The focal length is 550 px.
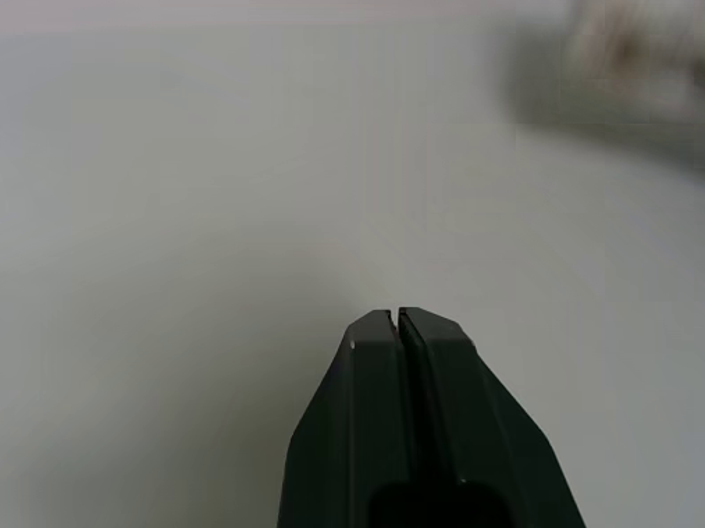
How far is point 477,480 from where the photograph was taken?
5.8cm

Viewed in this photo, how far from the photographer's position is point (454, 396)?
2.63 inches

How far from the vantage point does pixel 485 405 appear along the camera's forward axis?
0.217 feet

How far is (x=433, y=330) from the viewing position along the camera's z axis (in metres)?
0.079

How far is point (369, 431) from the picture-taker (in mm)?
63

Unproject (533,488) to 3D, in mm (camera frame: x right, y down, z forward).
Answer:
(20, 25, 60)

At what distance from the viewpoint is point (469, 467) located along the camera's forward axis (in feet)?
0.195

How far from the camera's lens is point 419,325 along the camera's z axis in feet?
0.268

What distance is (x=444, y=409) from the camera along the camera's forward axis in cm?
6.5

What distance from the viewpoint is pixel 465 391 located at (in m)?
0.068
